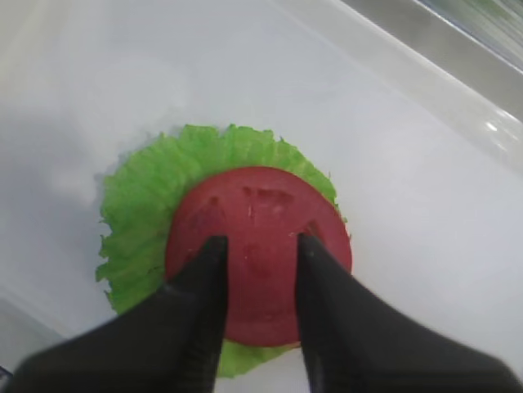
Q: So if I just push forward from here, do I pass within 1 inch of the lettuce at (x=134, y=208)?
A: no
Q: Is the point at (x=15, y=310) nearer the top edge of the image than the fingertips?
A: no
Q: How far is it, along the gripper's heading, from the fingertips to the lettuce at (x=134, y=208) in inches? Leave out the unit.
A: 2.6
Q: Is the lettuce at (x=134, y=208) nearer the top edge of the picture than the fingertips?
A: yes
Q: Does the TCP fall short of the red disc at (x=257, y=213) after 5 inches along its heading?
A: no
